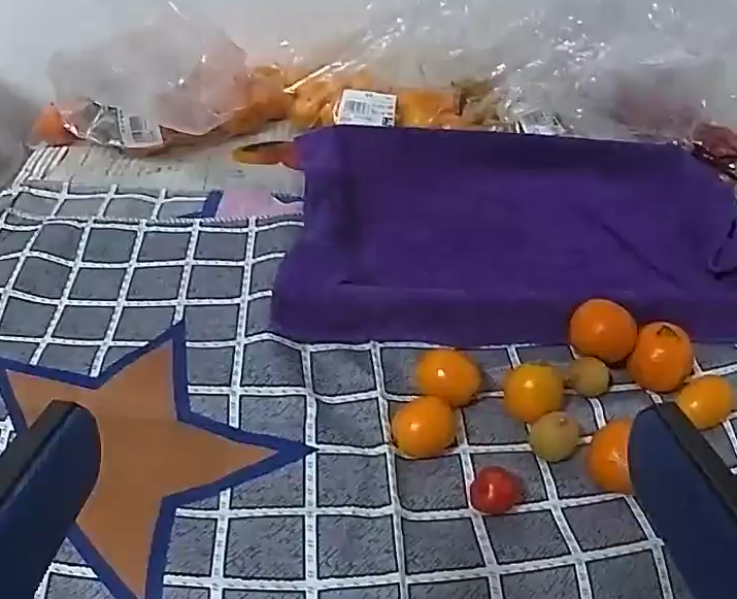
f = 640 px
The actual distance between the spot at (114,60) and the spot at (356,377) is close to 28.2 centimetres.
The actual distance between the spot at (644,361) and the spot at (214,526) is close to 25.9 centimetres.
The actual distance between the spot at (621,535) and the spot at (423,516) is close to 10.1 centimetres.
